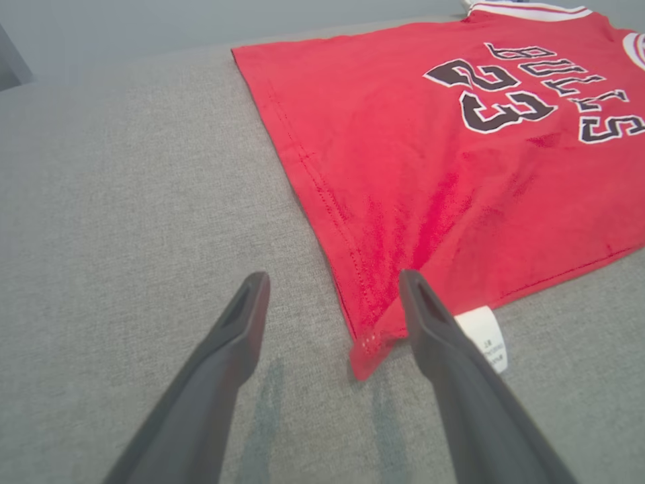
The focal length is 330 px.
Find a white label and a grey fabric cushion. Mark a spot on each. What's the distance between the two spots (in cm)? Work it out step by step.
White label: at (476, 321), depth ≈ 15.4 cm
Grey fabric cushion: at (103, 200), depth ≈ 20.3 cm
Difference across the image ≈ 21.8 cm
Depth difference = 20.3 − 15.4 = 4.9 cm
Straight-line distance = √(difference across the image² + depth difference²) = √(21.8² + 4.9²) = 22.3 cm
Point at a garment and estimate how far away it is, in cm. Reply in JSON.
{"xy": [503, 140], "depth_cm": 22.2}
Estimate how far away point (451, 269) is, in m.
0.16
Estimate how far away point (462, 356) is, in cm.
7.2
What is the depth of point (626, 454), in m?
0.15
